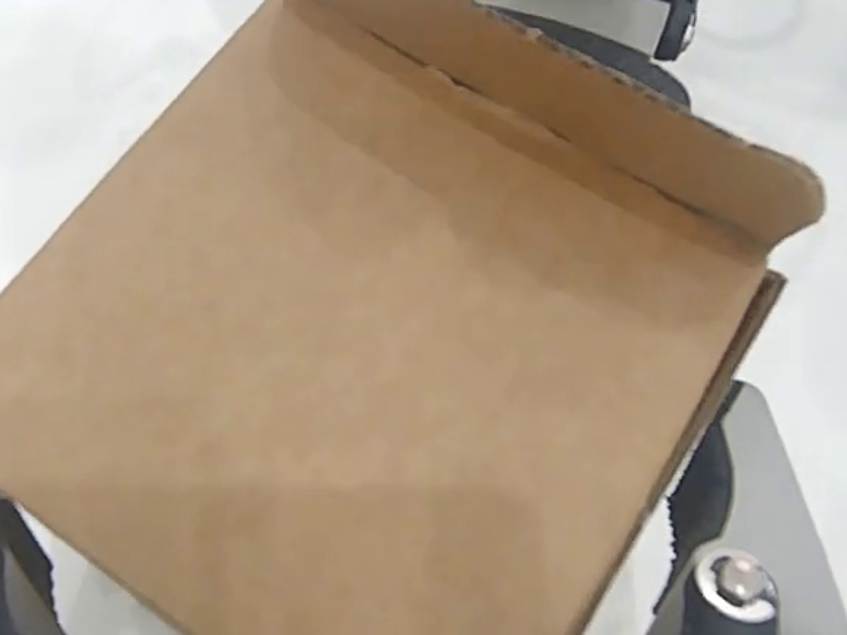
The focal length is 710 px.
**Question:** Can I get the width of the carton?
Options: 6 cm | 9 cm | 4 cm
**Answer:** 9 cm

